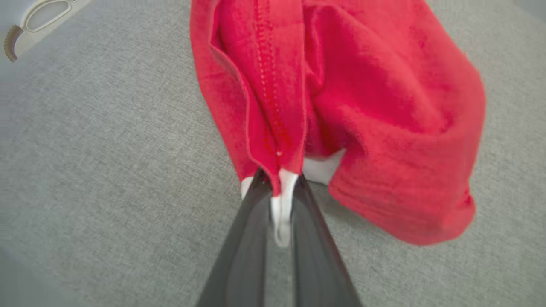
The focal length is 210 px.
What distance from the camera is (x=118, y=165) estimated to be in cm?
11.0

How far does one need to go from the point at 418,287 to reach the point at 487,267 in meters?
0.040

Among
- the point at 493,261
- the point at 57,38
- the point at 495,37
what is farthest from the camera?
the point at 495,37

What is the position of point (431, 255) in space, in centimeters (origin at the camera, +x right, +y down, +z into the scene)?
(8.0, 5.4, 10.0)

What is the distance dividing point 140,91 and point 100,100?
0.079 ft

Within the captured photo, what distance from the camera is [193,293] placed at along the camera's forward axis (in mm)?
92

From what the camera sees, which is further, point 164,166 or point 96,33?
point 96,33

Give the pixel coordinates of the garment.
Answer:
(341, 106)

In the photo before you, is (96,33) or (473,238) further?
(96,33)

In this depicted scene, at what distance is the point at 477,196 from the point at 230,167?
0.136 metres

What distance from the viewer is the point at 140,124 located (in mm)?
118

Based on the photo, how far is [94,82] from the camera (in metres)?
0.125

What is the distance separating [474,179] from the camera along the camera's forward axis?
0.366ft

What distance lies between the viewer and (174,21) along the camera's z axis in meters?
0.144

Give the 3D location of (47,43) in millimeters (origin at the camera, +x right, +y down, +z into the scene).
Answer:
(-155, -72, 134)

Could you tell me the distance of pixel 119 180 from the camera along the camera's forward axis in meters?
0.108

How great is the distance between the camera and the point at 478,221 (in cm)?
10.5

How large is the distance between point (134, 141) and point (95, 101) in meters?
0.039
